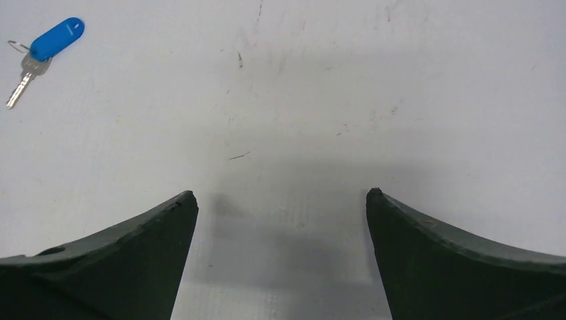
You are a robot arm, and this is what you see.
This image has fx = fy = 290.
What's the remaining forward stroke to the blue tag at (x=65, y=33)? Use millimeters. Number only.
140

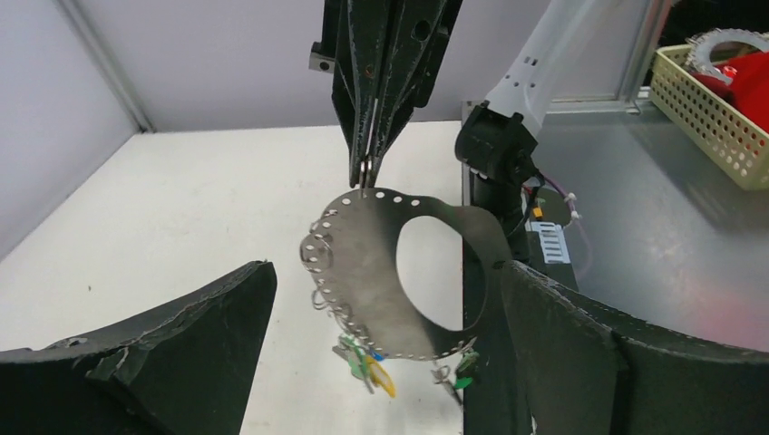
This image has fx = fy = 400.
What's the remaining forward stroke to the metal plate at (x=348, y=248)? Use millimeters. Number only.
48

